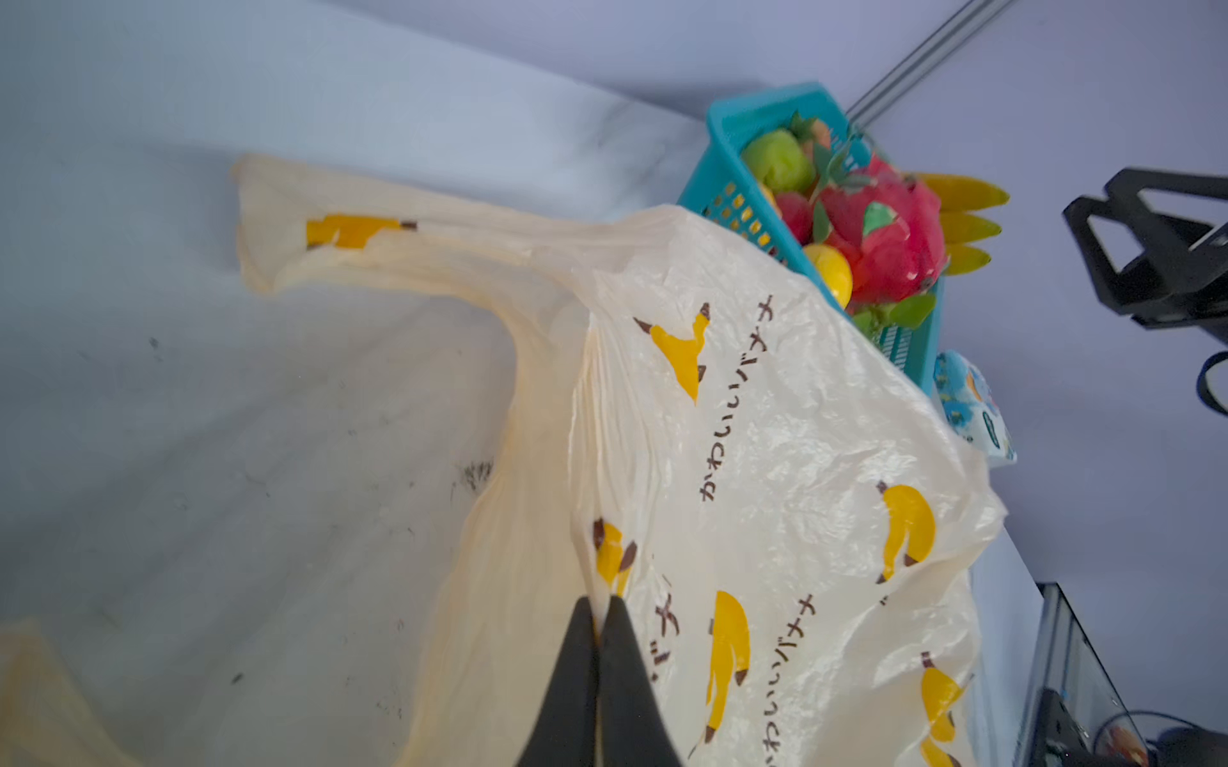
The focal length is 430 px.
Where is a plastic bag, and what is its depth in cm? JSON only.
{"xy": [731, 475], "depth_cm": 17.6}
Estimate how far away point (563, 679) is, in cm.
7.0
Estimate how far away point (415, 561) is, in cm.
19.6
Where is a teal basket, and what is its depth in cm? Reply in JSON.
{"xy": [723, 195], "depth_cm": 31.4}
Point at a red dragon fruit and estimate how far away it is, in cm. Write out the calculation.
Pixel: (884, 216)
Endpoints: (863, 168), (912, 295)
Apparent size = √((912 - 863)² + (295 - 168)²) = 136 px
Actual size ≈ 10.3 cm
Depth = focal length · actual size / apparent size = 430 · 10.3 / 136 = 32.6 cm
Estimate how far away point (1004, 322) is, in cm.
62.6
